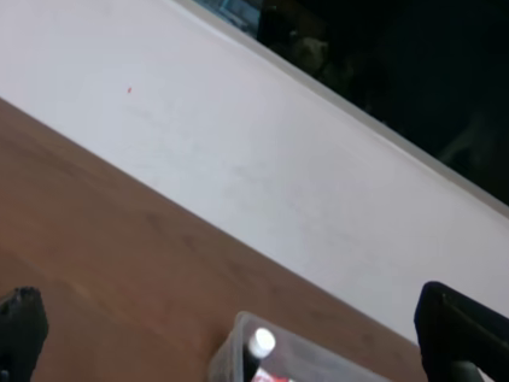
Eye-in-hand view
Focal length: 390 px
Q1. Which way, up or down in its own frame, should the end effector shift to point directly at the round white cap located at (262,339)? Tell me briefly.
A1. Move the gripper down.

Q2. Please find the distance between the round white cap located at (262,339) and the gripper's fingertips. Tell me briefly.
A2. The gap is 44.1 centimeters.

